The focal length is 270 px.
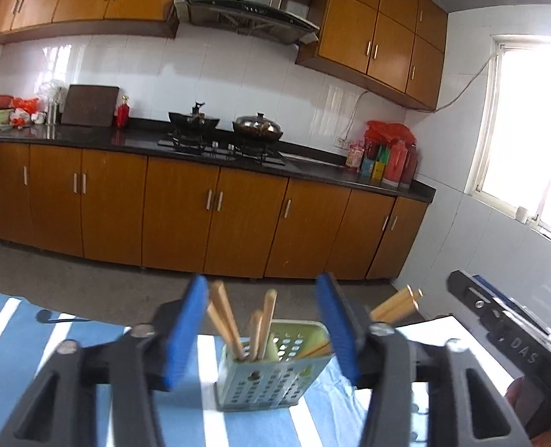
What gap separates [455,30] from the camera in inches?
54.80

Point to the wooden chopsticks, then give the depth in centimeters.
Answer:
(259, 328), 20.8 centimeters

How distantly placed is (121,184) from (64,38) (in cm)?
140.4

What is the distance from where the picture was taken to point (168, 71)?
60.14 inches

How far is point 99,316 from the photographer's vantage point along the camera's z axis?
42.40 inches

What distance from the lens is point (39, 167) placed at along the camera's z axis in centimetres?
103.0

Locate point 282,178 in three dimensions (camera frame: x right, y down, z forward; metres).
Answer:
(0.038, -0.249, 1.456)

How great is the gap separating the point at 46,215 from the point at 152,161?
30.51 inches

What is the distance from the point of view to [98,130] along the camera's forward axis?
1.359 metres

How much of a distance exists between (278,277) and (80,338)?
147.2 centimetres

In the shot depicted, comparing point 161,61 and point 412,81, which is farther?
point 412,81

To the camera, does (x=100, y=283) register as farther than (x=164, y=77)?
No

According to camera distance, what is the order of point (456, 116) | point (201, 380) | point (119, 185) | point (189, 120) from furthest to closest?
point (456, 116)
point (189, 120)
point (119, 185)
point (201, 380)

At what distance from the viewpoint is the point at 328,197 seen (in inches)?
62.43

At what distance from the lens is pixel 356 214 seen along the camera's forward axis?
1.687 m

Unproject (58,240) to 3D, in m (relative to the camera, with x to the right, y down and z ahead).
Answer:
(-1.319, 0.119, 1.232)

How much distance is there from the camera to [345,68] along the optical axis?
4.994 ft

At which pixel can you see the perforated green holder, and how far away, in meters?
(272, 370), 0.285 meters

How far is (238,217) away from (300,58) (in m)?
1.210
